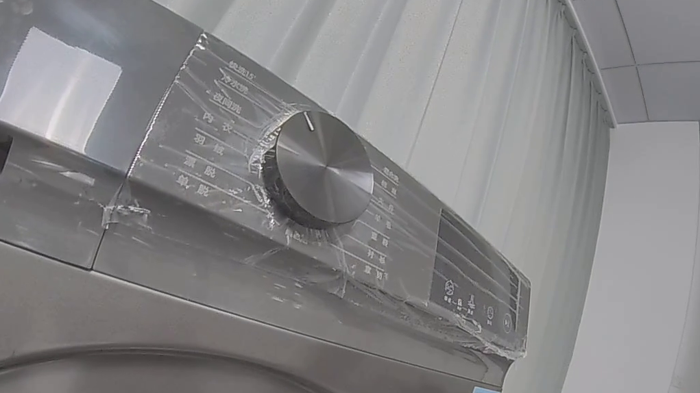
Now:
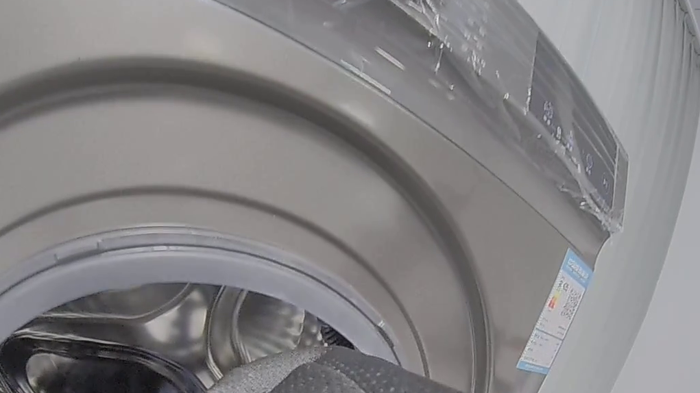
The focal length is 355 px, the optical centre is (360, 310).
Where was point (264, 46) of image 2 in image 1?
[181, 316]
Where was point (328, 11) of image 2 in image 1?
[237, 270]
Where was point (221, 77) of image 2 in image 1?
[145, 349]
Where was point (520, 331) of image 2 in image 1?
out of view
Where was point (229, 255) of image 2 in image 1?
out of view
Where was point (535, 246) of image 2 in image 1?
out of view
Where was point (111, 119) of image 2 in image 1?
[52, 390]
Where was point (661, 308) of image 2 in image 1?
[586, 350]
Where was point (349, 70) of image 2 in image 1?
[260, 320]
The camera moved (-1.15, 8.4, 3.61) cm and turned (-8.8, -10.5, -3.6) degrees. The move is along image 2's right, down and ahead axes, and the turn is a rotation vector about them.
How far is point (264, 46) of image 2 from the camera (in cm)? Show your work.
Match in image 1: (181, 316)
Lens distortion: too large to triangulate
Depth ≈ 12.3 cm
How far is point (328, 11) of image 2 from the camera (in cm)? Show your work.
Match in image 1: (237, 270)
Lens distortion: too large to triangulate
Depth ≈ 12.7 cm
